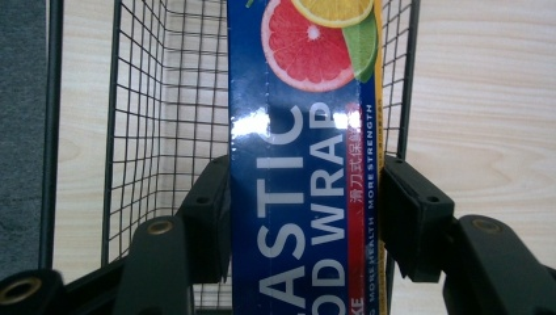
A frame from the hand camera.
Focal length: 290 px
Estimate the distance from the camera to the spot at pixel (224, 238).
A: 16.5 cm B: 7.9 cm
B
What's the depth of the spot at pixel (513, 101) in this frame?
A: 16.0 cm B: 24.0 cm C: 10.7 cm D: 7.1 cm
B
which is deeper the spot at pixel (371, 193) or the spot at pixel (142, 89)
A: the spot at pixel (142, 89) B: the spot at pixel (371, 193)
A
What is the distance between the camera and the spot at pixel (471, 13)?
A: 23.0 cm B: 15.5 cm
A
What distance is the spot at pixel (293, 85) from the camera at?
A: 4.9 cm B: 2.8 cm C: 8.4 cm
C
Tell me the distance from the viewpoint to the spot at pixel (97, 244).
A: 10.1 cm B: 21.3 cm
B
